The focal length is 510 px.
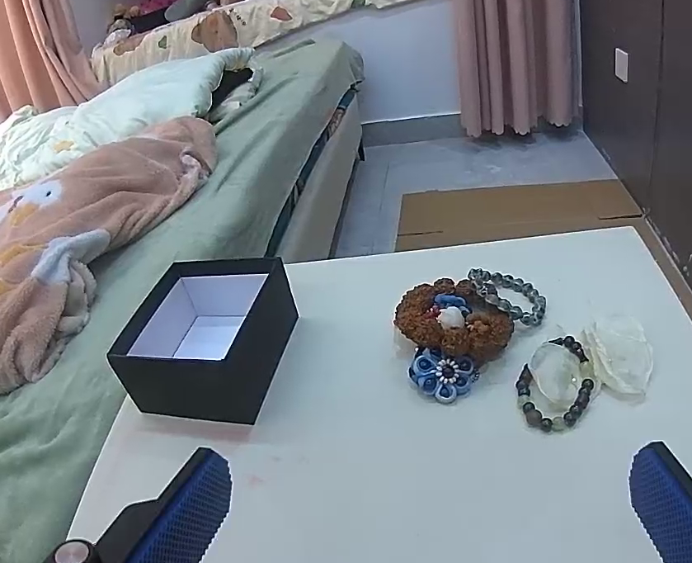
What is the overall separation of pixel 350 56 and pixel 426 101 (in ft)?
1.21

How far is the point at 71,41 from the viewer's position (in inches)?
70.53

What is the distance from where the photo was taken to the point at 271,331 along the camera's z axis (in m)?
0.38

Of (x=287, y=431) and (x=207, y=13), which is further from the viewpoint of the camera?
(x=207, y=13)

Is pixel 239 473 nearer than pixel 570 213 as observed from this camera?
Yes

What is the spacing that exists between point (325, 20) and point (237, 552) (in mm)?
1825

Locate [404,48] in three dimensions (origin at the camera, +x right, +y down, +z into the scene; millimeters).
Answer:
(191, -864, 1732)

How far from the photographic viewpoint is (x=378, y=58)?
1770 millimetres

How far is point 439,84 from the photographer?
1.80 metres

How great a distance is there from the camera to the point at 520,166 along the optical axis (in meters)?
1.59

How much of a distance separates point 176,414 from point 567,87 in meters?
1.73

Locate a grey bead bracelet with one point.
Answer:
(513, 295)

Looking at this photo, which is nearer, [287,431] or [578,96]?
[287,431]

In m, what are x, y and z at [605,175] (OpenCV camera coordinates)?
(0.818, -0.350, 1.446)

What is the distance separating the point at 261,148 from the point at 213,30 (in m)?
1.23

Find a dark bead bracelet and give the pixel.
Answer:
(555, 384)

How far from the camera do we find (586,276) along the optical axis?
38.6 centimetres

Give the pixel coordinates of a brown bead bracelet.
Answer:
(455, 318)

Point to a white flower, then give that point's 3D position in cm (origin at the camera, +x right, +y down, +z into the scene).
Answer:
[617, 352], at (17.8, 4.7, 29.8)

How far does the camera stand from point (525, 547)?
22.4cm

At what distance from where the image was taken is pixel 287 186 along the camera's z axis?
91.9 cm
